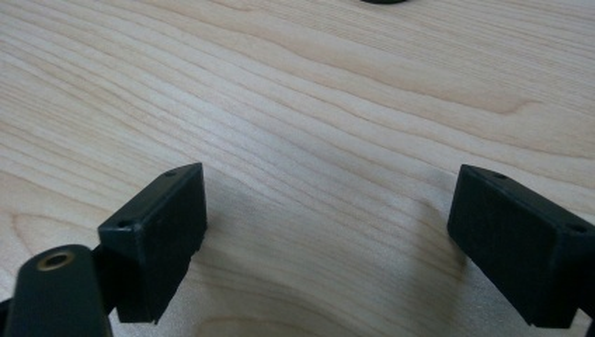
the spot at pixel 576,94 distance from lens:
5.0 inches
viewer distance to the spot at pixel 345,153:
4.5 inches
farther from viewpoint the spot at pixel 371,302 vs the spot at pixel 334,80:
The spot at pixel 334,80
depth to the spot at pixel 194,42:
5.6 inches
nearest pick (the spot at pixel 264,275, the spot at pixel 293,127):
The spot at pixel 264,275
